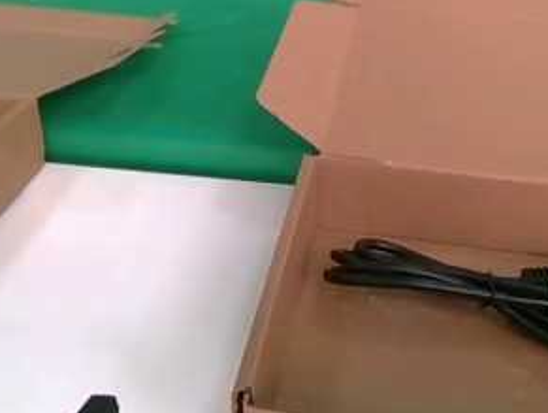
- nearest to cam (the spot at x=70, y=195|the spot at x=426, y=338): the spot at x=426, y=338
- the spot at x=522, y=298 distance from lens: 36.8 cm
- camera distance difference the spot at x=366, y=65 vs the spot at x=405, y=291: 7.3 cm
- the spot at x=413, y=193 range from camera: 41.3 cm
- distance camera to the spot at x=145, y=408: 34.9 cm
